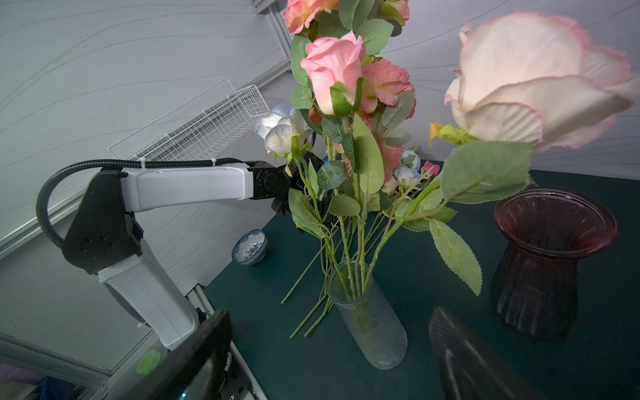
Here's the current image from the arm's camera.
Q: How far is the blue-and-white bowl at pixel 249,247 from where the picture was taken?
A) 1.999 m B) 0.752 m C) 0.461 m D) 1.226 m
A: B) 0.752 m
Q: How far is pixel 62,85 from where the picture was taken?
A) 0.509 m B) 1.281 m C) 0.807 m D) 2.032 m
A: A) 0.509 m
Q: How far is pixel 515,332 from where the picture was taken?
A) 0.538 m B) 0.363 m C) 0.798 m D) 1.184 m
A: B) 0.363 m
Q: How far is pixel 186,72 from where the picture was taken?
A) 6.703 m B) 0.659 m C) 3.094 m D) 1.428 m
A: B) 0.659 m
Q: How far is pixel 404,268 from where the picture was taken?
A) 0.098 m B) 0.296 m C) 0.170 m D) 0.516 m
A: D) 0.516 m
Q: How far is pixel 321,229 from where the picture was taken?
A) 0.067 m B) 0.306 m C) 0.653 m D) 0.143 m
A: B) 0.306 m
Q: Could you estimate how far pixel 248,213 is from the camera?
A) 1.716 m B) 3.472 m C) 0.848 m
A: C) 0.848 m
